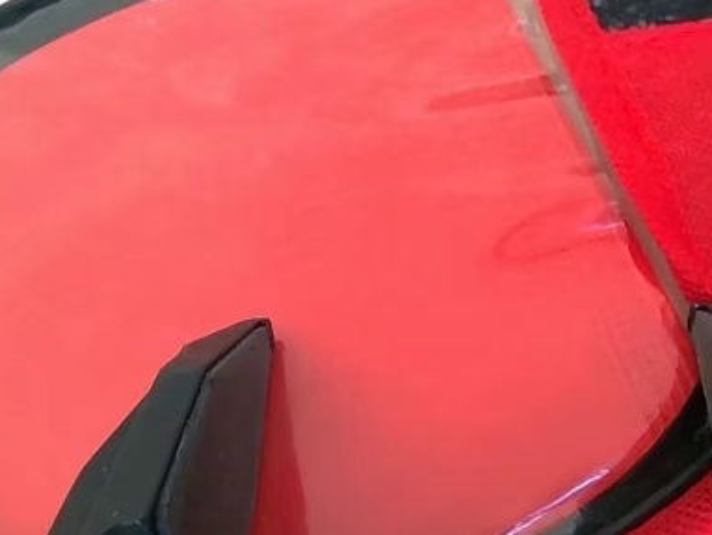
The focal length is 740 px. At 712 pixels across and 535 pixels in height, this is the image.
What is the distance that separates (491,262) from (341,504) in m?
0.051

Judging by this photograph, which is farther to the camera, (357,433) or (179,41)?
(179,41)

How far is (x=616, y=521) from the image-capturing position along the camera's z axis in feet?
0.346

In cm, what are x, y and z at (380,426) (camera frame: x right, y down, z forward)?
(0.4, 2.6, 12.1)

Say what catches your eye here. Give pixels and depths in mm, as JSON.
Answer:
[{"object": "ping-pong paddle", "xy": [244, 253], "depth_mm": 144}]

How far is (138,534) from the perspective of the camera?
0.078 metres

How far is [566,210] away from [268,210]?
5.8cm

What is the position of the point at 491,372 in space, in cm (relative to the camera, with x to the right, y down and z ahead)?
(2.3, 1.8, 12.3)

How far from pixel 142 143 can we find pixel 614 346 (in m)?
0.107

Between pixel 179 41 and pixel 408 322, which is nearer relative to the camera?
pixel 408 322

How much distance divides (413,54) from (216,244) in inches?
2.46

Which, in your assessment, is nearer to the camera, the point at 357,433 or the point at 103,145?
the point at 357,433

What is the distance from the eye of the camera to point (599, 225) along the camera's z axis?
0.135 m

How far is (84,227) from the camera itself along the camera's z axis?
153 mm

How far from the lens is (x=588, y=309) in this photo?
4.96 inches

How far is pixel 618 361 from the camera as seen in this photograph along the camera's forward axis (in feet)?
0.393

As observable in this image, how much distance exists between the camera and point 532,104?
0.506 feet

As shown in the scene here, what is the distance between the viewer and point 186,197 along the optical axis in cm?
15.4
